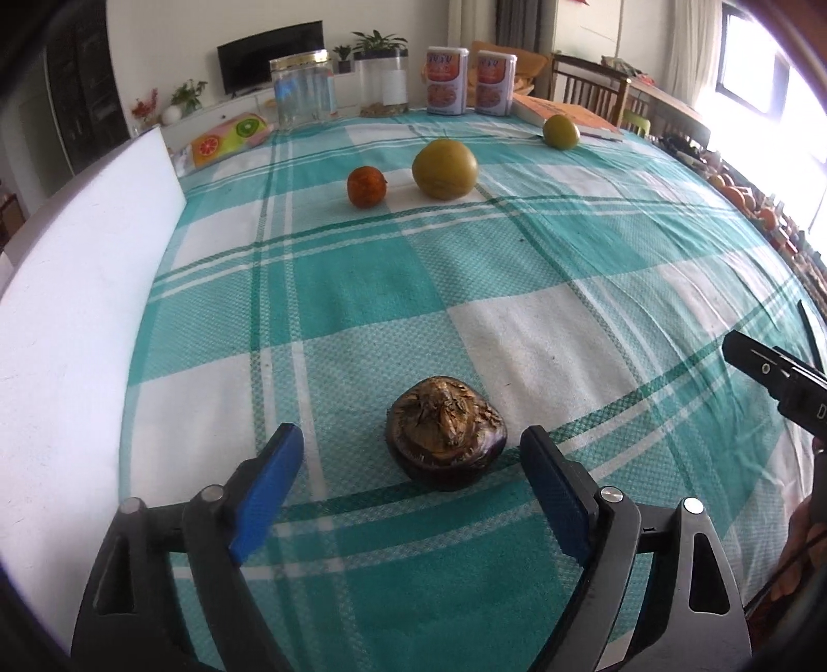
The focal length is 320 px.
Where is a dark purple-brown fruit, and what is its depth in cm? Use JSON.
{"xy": [445, 433], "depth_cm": 9.7}
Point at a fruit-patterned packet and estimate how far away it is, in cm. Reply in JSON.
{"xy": [228, 136], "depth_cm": 32.0}
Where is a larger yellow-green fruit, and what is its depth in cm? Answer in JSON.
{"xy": [445, 168], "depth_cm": 20.3}
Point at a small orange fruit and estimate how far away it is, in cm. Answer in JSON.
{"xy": [367, 185], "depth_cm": 20.3}
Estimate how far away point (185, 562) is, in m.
0.084
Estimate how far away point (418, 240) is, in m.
0.196
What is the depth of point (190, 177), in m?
0.311
